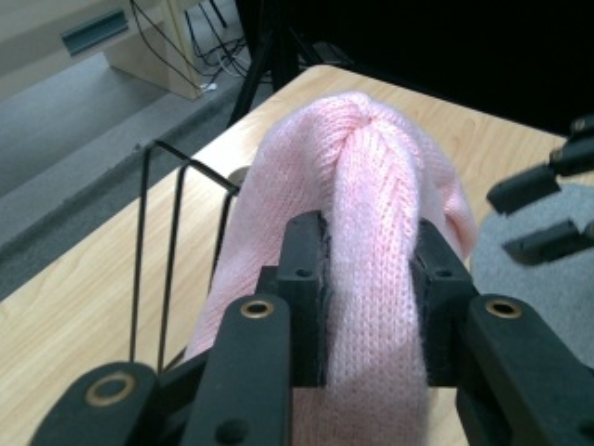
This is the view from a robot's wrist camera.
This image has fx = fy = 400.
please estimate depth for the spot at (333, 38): 153.3cm
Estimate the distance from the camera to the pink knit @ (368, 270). 8.2cm
